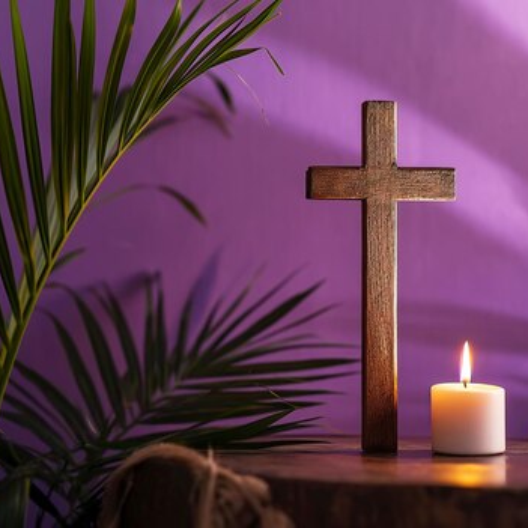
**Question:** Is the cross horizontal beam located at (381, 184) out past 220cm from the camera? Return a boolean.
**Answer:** false

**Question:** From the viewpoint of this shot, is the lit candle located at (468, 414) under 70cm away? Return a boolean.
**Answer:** false

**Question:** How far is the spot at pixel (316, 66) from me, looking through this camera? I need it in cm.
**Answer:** 120.1cm

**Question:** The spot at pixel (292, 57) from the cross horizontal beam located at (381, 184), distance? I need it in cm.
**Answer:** 20.2cm

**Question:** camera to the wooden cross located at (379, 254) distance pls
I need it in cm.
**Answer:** 103.4cm

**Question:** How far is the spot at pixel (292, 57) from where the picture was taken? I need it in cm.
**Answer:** 119.9cm

